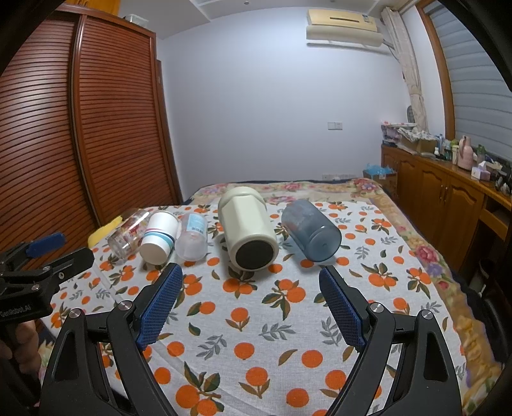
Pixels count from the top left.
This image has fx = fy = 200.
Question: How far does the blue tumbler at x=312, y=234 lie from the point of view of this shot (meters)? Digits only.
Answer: 0.264

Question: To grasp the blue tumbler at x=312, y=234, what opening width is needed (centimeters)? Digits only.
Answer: 6.1

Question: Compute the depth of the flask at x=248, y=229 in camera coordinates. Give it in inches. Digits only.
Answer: 10.1

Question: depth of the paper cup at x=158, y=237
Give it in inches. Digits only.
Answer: 11.8

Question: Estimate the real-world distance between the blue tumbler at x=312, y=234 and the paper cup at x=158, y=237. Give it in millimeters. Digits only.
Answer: 241

